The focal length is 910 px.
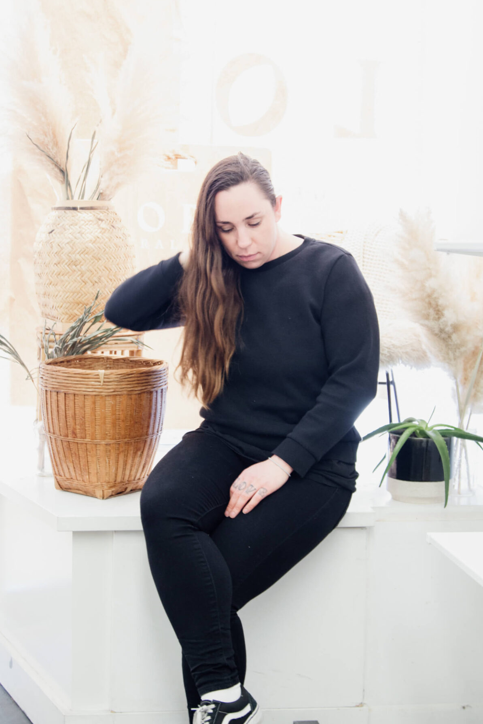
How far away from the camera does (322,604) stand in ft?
6.63

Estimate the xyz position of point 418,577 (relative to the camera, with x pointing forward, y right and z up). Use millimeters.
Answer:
(2083, 405, -492)

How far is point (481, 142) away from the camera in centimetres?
234

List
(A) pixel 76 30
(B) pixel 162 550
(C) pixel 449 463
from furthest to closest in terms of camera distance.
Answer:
1. (A) pixel 76 30
2. (C) pixel 449 463
3. (B) pixel 162 550

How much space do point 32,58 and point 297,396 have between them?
1.03m

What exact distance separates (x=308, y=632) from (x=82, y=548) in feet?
1.75

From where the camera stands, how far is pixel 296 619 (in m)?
2.02

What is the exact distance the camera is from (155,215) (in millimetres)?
2635

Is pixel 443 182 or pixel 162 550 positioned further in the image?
pixel 443 182

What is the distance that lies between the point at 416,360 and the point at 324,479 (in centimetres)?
49

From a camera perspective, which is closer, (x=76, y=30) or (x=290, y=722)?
(x=290, y=722)

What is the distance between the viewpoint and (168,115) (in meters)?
2.56

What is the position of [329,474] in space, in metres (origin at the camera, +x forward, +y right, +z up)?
(1.89, 0.18, -0.23)

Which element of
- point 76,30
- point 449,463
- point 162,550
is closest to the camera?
point 162,550

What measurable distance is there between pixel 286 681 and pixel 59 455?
719 millimetres

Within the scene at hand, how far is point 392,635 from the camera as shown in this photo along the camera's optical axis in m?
2.08

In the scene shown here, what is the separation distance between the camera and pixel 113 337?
2.30 m

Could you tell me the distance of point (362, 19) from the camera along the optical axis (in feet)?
8.71

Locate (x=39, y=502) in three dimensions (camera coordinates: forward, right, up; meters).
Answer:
(2.03, -0.45, -0.31)

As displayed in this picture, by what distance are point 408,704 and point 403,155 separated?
60.1 inches

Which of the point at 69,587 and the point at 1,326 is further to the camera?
the point at 1,326

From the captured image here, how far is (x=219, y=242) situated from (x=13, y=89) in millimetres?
691

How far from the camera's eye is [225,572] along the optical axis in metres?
1.74
